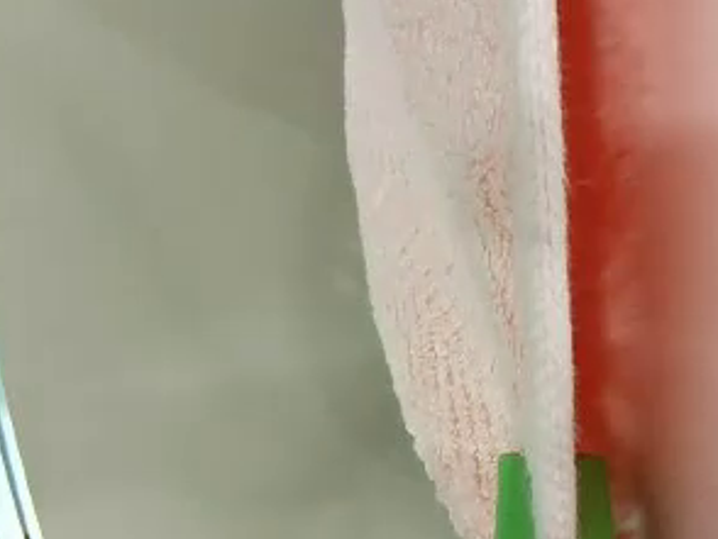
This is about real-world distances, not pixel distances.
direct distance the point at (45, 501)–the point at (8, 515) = 175 millimeters
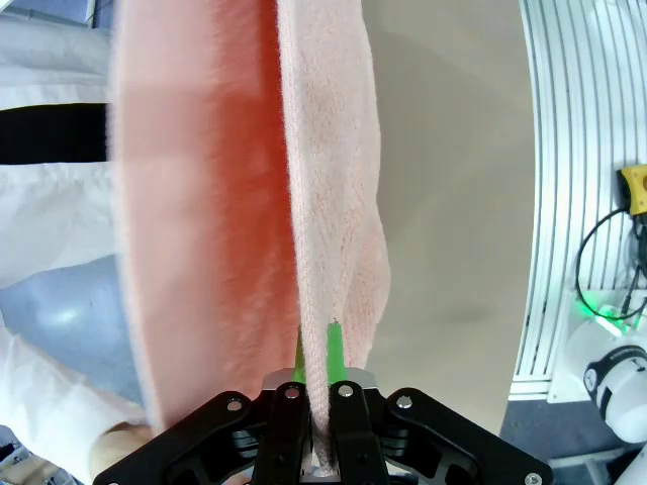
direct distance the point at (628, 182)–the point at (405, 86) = 418 millimeters
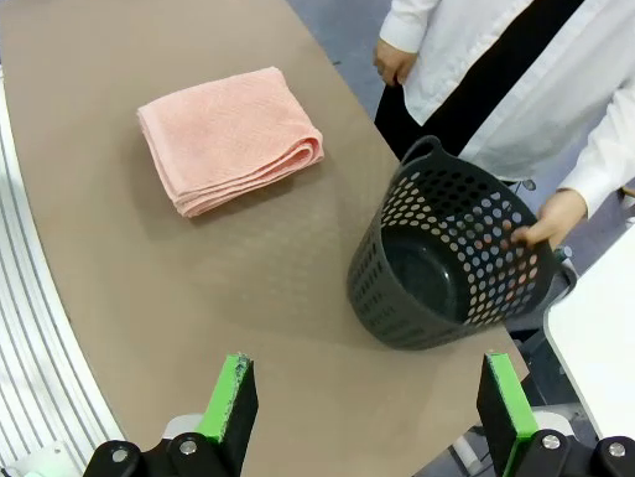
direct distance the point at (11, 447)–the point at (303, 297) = 566 millimeters
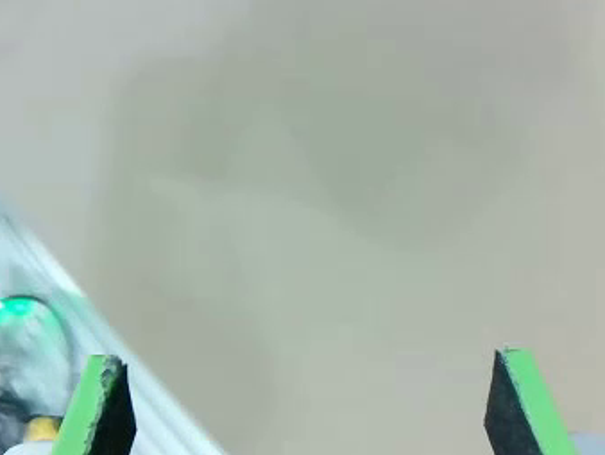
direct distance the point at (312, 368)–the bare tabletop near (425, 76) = 222 millimeters
